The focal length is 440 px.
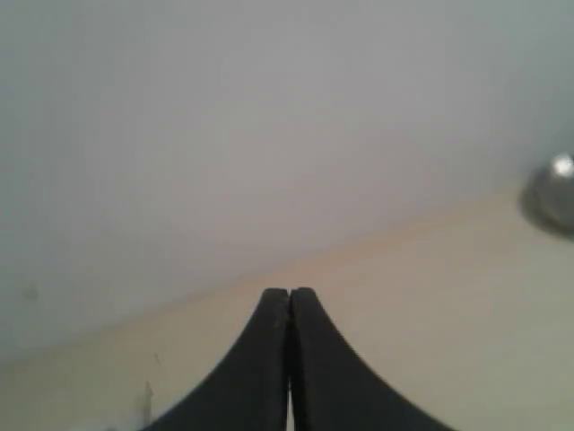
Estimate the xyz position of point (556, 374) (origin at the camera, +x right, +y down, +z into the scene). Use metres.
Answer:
(0.240, 0.156, 0.395)

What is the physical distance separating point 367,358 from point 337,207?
21.5 cm

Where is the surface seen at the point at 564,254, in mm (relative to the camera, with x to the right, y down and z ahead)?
(309, 62, 494)

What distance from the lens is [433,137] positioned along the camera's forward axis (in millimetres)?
576

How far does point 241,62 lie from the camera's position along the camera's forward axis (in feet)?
1.592

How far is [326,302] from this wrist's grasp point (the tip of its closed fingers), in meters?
0.466

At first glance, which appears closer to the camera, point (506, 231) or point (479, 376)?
point (479, 376)

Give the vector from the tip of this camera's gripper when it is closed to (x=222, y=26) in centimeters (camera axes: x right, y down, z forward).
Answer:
(-6.7, -21.2, 34.2)

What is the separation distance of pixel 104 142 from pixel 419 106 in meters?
0.379

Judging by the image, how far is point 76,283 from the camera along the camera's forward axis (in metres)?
0.645

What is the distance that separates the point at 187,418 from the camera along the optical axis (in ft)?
0.211

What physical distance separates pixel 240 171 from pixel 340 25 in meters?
0.209

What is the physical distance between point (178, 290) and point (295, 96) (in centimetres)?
35.8

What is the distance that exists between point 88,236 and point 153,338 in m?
0.177

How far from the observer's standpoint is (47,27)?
43.7 cm

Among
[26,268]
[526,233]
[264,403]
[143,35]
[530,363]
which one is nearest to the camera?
[264,403]

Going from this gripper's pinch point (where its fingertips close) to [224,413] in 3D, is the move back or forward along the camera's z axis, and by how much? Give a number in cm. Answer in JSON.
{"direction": "back", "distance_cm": 5.5}

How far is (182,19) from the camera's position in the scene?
17.81 inches

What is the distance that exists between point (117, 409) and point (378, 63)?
0.528 meters

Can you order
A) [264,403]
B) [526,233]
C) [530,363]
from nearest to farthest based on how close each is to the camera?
[264,403], [530,363], [526,233]

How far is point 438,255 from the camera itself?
0.564 meters

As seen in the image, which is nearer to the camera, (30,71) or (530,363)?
(530,363)

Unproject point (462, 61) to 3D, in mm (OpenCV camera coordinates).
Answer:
(205, -159, 518)

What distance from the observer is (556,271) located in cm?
48.0

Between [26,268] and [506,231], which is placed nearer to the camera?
[506,231]

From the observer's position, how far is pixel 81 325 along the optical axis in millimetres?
701

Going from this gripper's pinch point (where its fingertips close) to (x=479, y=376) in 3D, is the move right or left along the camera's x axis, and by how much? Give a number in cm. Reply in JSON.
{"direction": "right", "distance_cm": 18.1}
